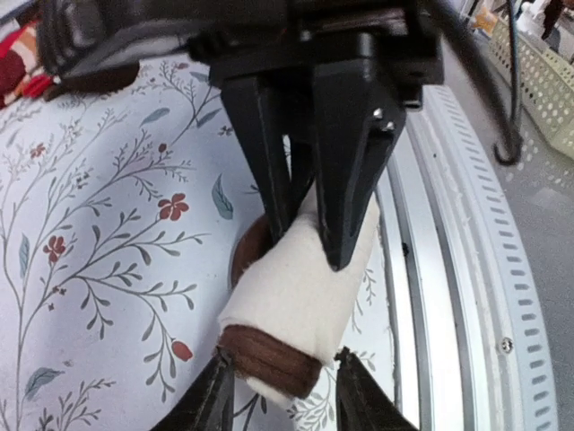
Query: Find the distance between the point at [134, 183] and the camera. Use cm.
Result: Depth: 16.7 cm.
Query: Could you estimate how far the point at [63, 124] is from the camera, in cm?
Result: 18.5 cm, roughly.
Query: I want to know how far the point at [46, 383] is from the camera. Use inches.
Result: Looks like 3.8 in.
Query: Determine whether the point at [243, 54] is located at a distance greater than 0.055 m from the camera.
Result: Yep
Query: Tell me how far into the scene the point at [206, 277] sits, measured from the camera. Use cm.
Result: The point at [206, 277] sits about 14.4 cm away.
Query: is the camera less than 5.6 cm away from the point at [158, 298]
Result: Nope
